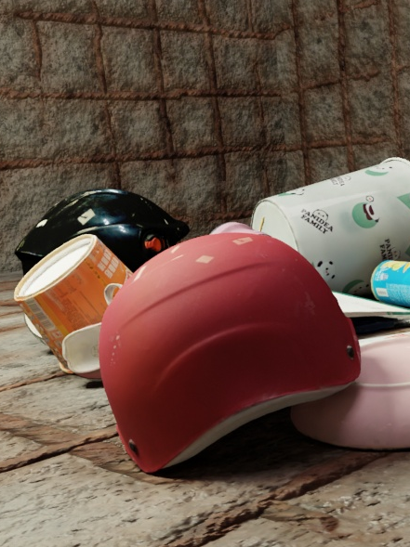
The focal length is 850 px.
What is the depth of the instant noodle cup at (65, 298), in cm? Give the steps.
Edges: (16, 286), (99, 378)
Actual size ~ 15.1 cm
Apparent size = sqrt((99 - 16)**2 + (378 - 286)**2) = 124 px
Depth = focal length * actual size / apparent size = 850 * 15.1 / 124 = 103.5 cm
